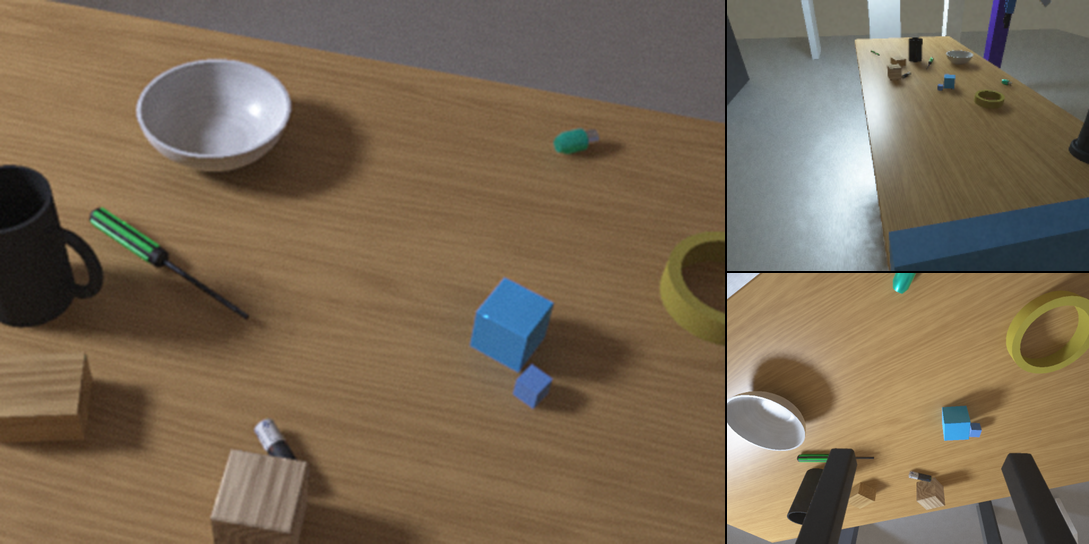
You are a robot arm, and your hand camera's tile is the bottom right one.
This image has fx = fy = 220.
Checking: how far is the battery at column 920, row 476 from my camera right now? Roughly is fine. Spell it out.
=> forty-eight centimetres
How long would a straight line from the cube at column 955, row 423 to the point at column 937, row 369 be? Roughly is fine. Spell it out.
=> nine centimetres
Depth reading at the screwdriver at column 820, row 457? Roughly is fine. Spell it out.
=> forty-five centimetres
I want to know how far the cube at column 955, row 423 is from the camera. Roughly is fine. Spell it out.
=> thirty-four centimetres
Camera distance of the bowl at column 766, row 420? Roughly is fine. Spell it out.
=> thirty-nine centimetres
